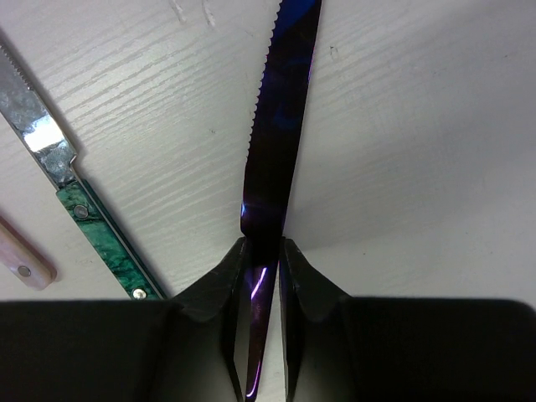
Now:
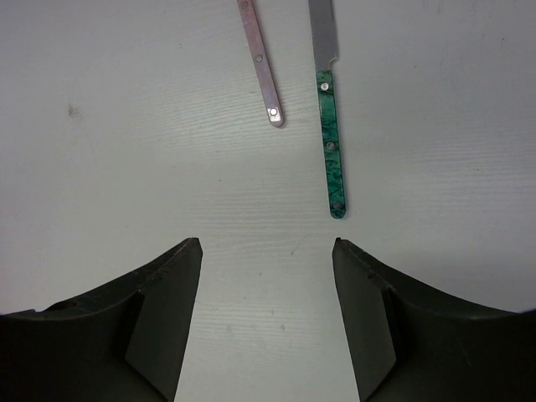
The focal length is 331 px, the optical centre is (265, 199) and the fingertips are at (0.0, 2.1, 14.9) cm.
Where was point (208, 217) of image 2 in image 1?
out of view
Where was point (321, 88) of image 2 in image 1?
[77, 215]
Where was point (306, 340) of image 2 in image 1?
out of view
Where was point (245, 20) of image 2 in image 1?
out of view
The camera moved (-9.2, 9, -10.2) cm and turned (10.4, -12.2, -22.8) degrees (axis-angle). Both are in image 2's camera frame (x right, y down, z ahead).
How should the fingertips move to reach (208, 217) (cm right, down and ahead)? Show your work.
Match in image 1: out of view, so can't triangulate
Depth by eye ≈ 30.2 cm
Right of the camera = (x - centre x) × depth / focal length = (208 - 265) × 30.2 / 331 = -5.2 cm
Down from the camera = (y - centre y) × depth / focal length = (217 - 199) × 30.2 / 331 = 1.6 cm
From the fingertips = (right, down, depth) - fingertips = (-5.2, 1.6, 30.2) - (0.0, 2.1, 14.9) = (-5.2, -0.5, 15.3) cm
If I closed now, would that point be between the fingertips? no
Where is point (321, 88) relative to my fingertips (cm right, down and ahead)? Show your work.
Match in image 1: (77, 215)
Lens distortion: small
With the camera's turn undone = (77, 215) rotated by (-10.4, 12.2, 22.8) degrees = (155, 215)
Parallax in x = 155 - 321 = -166 px
Pixels from centre = 155 - 265 = -110 px
Depth = (focal length × move right - pixels from centre × move ahead) / parallax = (331 × (-9.2) - (-110) × (-10.2)) / (-166) = (-3045.2 - 1122) / (-166) = -4167.2 / (-166) = 25.1 cm
Right of the camera = (x - centre x) × depth / focal length = (321 - 265) × 25.1 / 331 = 4.2 cm
Down from the camera = (y - centre y) × depth / focal length = (88 - 199) × 25.1 / 331 = -8.4 cm
From the fingertips = (right, down, depth) - fingertips = (4.2, -8.4, 25.1) - (0.0, 2.1, 14.9) = (4.2, -10.5, 10.2) cm
If I closed now, would that point be between the fingertips? no
